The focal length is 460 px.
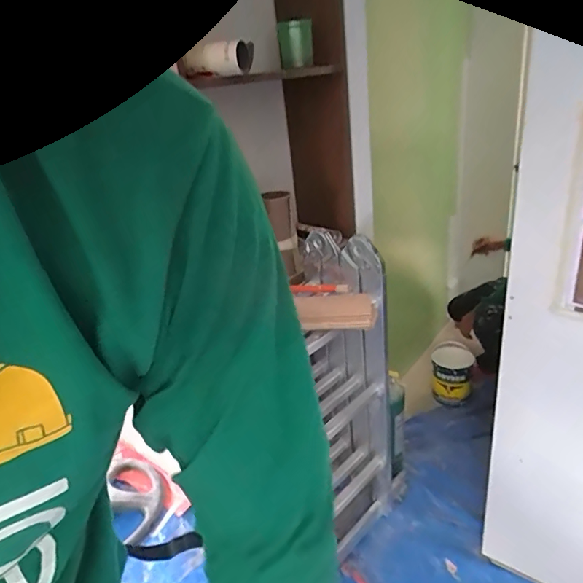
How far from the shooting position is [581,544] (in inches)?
46.89

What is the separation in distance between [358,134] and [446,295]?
1.10 metres

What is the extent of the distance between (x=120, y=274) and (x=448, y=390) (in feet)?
6.47

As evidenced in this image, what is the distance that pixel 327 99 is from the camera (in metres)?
1.47

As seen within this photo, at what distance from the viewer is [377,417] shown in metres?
1.41

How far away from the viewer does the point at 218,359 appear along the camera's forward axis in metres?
0.25

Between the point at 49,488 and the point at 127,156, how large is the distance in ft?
0.52

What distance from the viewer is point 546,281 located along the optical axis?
93.2 cm

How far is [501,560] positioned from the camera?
4.377 ft

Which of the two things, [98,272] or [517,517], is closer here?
[98,272]

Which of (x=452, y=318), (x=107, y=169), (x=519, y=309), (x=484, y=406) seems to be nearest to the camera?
(x=107, y=169)

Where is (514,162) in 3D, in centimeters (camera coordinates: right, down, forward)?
(98.3, -57.1, 201.1)

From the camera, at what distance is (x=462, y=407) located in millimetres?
1907

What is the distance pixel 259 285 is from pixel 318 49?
1.33 meters

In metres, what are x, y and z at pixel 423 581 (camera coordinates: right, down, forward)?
(0.389, 0.857, 1.347)

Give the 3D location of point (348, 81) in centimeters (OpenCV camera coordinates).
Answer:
(17.8, -65.4, 141.7)

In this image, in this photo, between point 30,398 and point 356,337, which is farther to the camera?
point 356,337

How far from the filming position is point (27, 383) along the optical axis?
0.645ft

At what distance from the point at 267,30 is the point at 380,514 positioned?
1620mm

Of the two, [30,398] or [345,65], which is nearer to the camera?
[30,398]

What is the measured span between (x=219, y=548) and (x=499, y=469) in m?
1.18

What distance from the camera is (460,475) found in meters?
1.61

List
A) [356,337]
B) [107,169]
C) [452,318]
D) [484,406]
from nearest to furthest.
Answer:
1. [107,169]
2. [356,337]
3. [484,406]
4. [452,318]
